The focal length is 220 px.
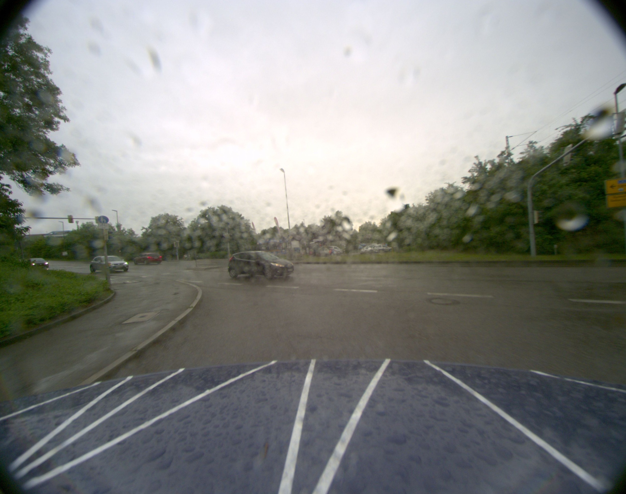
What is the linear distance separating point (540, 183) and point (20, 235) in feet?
121

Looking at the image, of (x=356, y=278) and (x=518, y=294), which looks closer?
(x=518, y=294)

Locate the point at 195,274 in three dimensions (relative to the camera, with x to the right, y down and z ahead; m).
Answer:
(-8.75, 1.84, 16.15)

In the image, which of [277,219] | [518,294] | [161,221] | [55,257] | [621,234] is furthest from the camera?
[55,257]

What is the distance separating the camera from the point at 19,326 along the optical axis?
4.40 metres

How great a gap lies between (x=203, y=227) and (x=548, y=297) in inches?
2189

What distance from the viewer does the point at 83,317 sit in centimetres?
567

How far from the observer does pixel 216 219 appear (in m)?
54.7

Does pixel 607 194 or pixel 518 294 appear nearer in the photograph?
pixel 518 294

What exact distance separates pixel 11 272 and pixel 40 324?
19.2 ft

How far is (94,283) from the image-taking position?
30.3 feet

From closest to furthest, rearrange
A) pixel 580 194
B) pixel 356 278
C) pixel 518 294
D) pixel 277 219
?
pixel 518 294
pixel 356 278
pixel 580 194
pixel 277 219

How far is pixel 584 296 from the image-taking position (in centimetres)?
610

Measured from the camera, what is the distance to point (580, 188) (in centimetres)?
1700

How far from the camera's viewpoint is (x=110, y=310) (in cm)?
638

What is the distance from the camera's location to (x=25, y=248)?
1731 cm

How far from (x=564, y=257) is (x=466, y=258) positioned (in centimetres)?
605

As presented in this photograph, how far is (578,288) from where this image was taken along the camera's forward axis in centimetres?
715

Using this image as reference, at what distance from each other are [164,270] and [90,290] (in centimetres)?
1441

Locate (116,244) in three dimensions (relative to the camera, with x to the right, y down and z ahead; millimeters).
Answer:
(-39182, -968, 43642)

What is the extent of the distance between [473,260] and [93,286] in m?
21.5

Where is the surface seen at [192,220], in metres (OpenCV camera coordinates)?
(-28.71, -6.76, 51.77)

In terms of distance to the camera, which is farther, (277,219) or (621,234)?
(277,219)
